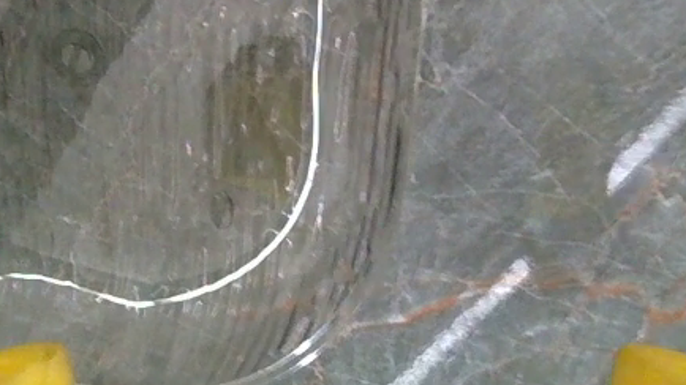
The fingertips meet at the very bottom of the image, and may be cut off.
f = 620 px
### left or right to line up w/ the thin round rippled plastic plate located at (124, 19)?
left

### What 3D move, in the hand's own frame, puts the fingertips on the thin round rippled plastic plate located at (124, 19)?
left by 46 mm; up by 39 mm; forward by 59 mm

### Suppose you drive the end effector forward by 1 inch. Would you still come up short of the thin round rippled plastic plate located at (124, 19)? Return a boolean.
true

